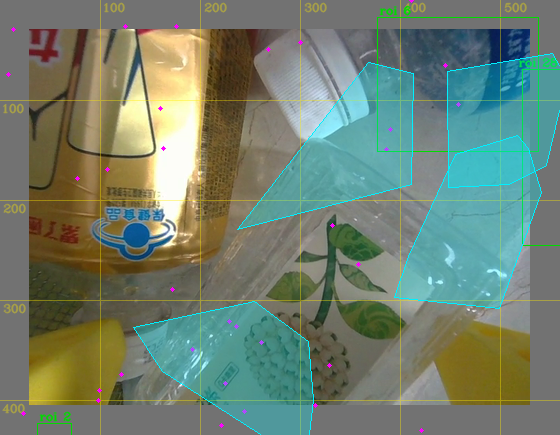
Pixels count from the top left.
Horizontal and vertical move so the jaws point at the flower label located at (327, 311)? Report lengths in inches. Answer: right: 0.4, up: 1.0
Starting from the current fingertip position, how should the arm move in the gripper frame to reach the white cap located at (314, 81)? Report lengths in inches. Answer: right: 0.4, up: 2.7, forward: 0.6
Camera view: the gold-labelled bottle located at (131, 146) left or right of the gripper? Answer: left
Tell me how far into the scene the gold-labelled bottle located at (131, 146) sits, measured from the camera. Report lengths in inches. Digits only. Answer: 2.9
